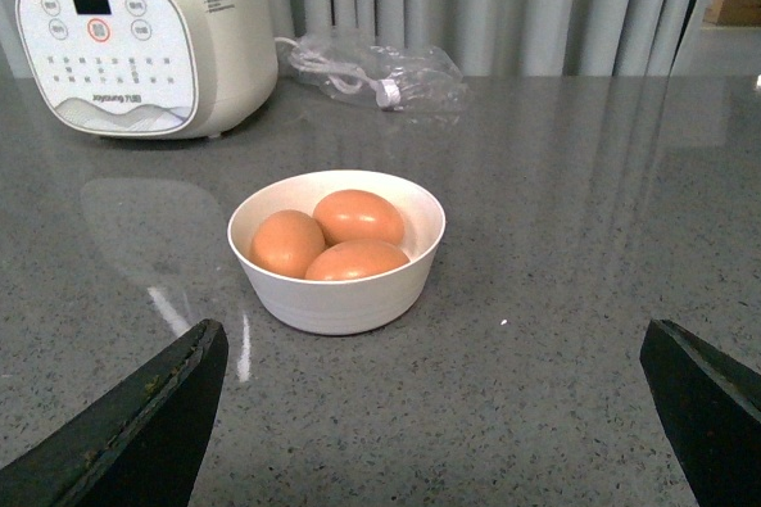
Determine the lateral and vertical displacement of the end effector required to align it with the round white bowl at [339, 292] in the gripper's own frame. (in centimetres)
2.9 left; 7.7 down
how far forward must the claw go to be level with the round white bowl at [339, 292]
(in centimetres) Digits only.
11.1
